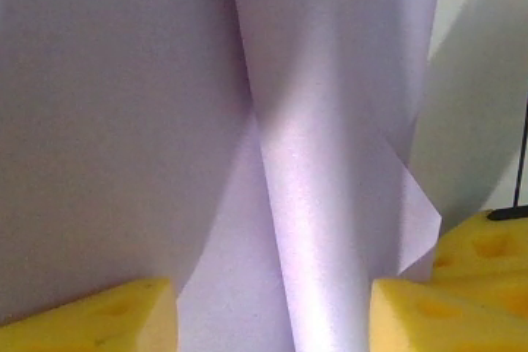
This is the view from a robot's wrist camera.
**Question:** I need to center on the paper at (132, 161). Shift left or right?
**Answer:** Left

